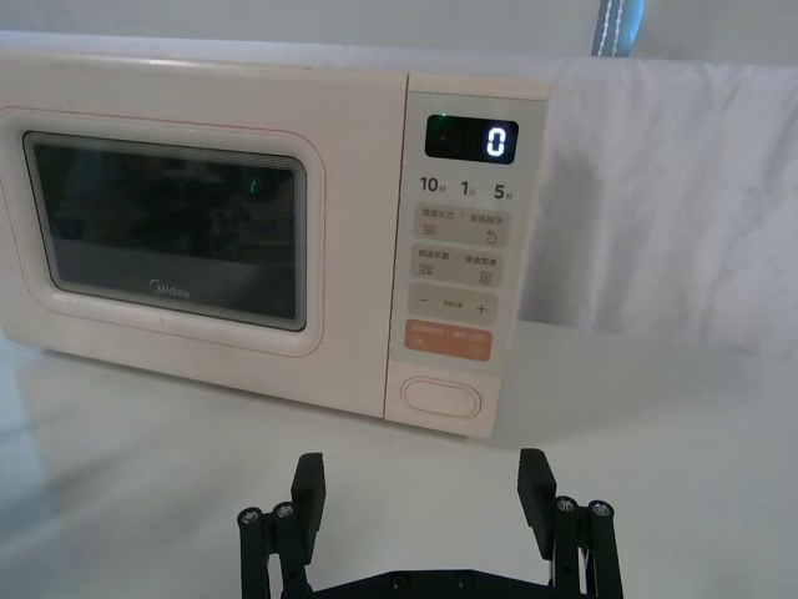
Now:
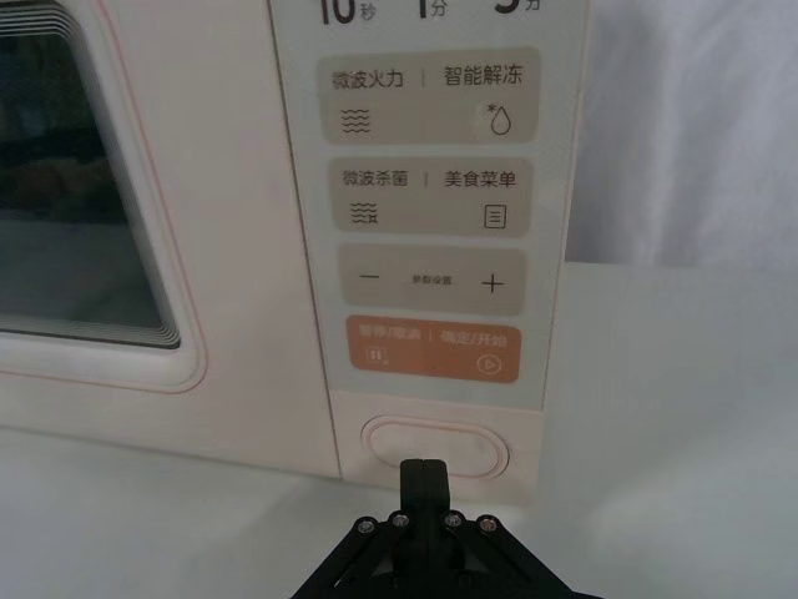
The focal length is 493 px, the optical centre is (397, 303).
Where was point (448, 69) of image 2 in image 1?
[472, 214]
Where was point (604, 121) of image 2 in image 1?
[560, 227]
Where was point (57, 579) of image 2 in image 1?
[221, 452]
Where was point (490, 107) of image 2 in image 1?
[488, 232]
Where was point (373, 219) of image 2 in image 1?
[429, 272]
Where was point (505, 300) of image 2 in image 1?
[486, 318]
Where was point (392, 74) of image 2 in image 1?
[448, 213]
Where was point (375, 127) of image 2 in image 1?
[438, 233]
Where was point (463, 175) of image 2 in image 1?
[473, 258]
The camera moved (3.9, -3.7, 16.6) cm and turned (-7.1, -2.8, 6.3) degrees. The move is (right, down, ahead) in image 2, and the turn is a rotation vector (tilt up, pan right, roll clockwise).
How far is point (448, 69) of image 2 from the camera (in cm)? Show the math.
In image 1: (472, 214)
Lens distortion: small
Corrected for the turn = (472, 214) rotated by (7.1, 2.8, -6.3) degrees = (486, 139)
Parallax in y = 139 - 69 = 70 px
Pixels from centre = 139 - 303 = -164 px
Depth = (focal length * move down - pixels from centre * move ahead) / parallax = (493 * (-3.7) - (-164) * 16.6) / 70 = (-1824.1 - (-2722.4)) / 70 = 898.3 / 70 = 12.8 cm
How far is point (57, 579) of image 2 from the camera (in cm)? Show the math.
In image 1: (221, 452)
Lens distortion: small
Corrected for the turn = (221, 452) rotated by (7.1, 2.8, -6.3) degrees = (266, 402)
Parallax in x = 266 - 57 = 209 px
Pixels from centre = 266 - 397 = -131 px
Depth = (focal length * move right - pixels from centre * move ahead) / parallax = (493 * 3.9 - (-131) * 16.6) / 209 = (1922.7 - (-2174.6)) / 209 = 4097.3 / 209 = 19.6 cm
